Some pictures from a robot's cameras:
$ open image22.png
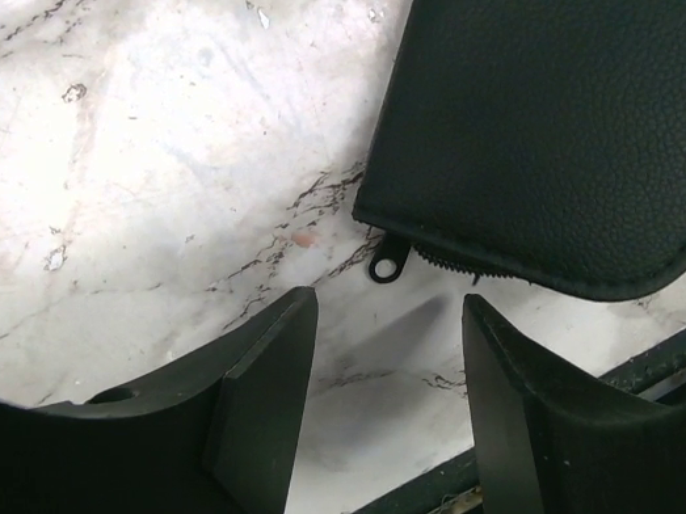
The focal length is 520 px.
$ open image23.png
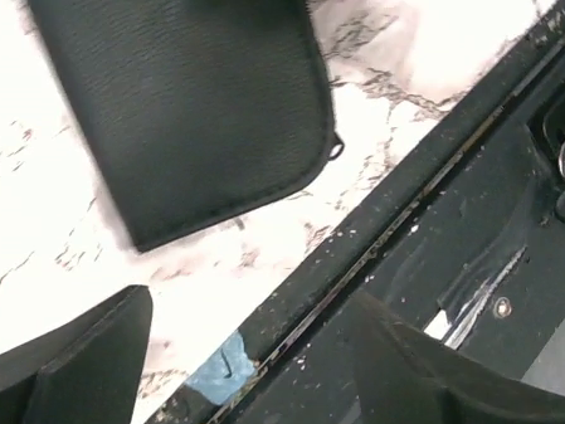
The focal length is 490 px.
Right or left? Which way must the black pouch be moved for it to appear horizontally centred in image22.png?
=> left
